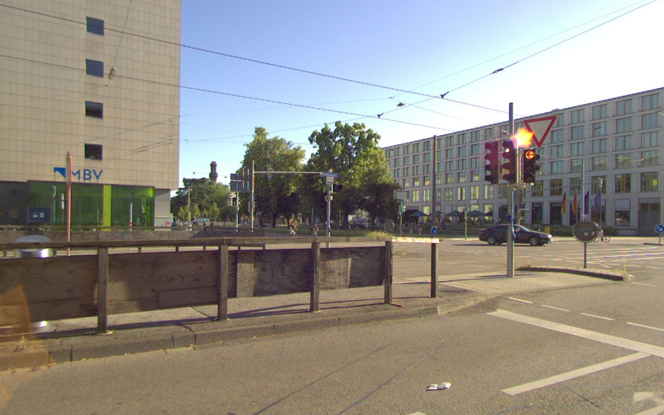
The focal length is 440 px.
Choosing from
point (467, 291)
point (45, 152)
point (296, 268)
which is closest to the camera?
point (296, 268)

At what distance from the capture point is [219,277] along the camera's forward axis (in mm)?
5583

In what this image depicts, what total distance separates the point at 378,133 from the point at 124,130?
133 ft

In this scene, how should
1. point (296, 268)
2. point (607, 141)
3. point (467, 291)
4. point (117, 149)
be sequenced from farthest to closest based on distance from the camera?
point (607, 141)
point (117, 149)
point (467, 291)
point (296, 268)

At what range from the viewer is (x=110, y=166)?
35.7m

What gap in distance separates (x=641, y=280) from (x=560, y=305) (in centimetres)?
486

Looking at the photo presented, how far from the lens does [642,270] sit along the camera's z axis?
1344 centimetres

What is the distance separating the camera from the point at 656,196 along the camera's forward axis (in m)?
72.7

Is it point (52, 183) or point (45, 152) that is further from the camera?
point (45, 152)

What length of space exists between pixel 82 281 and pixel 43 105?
35480mm

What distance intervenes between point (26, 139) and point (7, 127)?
1.42 metres

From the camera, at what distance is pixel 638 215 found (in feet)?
245

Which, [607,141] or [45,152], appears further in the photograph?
[607,141]

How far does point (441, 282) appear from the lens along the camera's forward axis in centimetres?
997

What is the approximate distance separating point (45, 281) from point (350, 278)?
412 centimetres

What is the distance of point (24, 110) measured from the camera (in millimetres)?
32460

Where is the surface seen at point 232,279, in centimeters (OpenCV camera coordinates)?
(-135, 93, 580)

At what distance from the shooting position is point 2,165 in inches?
1245

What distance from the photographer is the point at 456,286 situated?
30.5 ft

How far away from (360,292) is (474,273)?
188 inches

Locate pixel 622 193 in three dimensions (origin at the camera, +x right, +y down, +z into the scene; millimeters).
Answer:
(49242, -2209, 76658)

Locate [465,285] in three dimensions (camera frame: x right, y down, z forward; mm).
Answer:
(2902, 1636, 9646)

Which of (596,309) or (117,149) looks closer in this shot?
(596,309)
